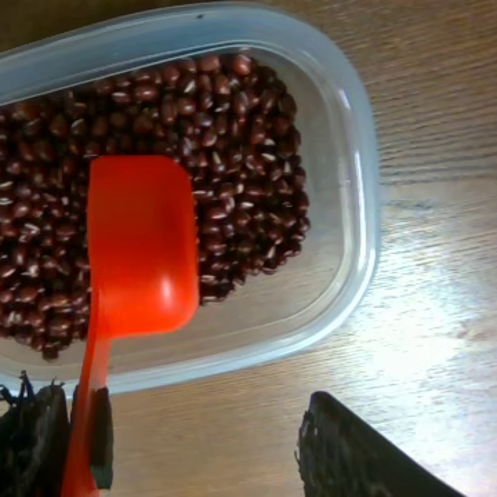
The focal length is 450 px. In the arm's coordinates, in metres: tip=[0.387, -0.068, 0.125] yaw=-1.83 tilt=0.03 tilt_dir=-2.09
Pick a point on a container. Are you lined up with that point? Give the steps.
Container: at (257, 29)
Where the gripper would land: (187, 321)
Offset right in the picture ≈ 0.019 m
Offset up in the picture ≈ 0.073 m
Picture right, in the arm's axes = (cos(yaw), sin(yaw)) = (cos(-1.83), sin(-1.83)) = (-0.256, -0.967)
Picture up, in the arm's axes = (-sin(yaw), cos(yaw)) = (0.967, -0.256)
Move = offset right · picture right + offset up · picture up = 0.019 · (-0.256, -0.967) + 0.073 · (0.967, -0.256) = (0.066, -0.037) m
Target = tip + move = (0.387, -0.068) + (0.066, -0.037) = (0.453, -0.105) m
Length of the move = √(0.066² + (-0.037)²) = 0.076 m
Lined up (within 0.02 m)? 0.076 ≥ 0.02, so no
